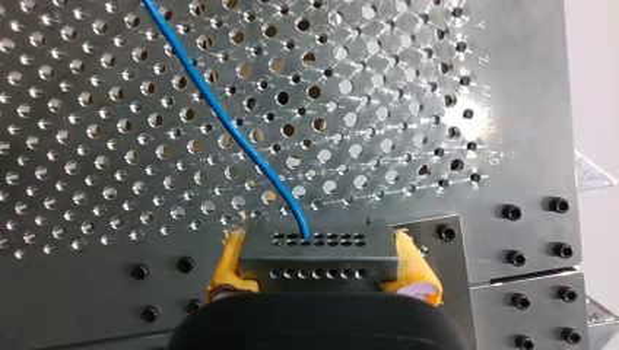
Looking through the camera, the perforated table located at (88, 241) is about 0.29 meters away.
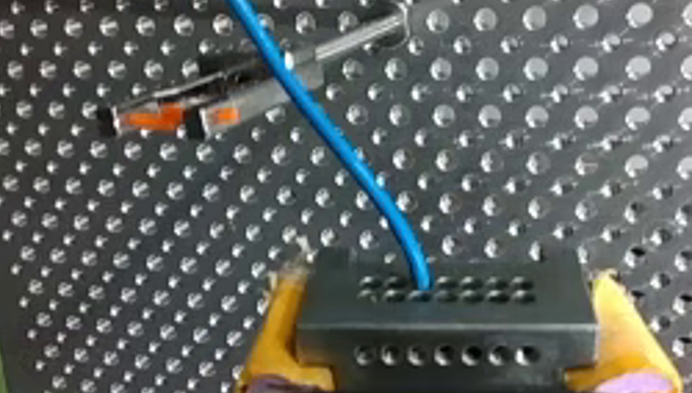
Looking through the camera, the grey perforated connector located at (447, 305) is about 0.12 meters away.
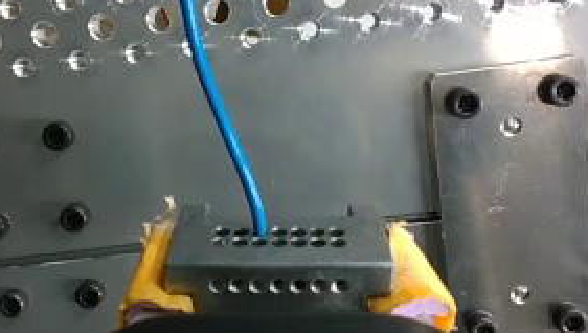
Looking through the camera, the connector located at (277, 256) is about 0.11 meters away.
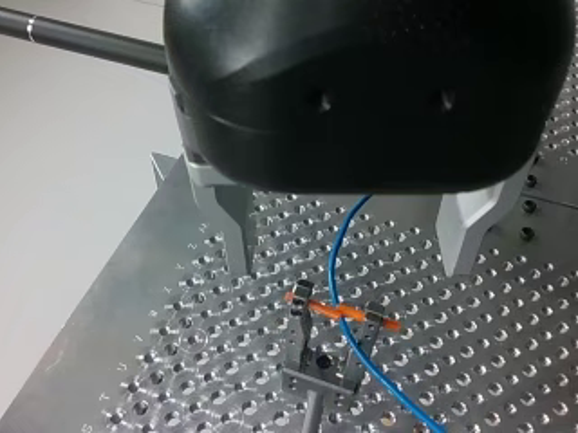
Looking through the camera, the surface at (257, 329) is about 0.36 meters away.
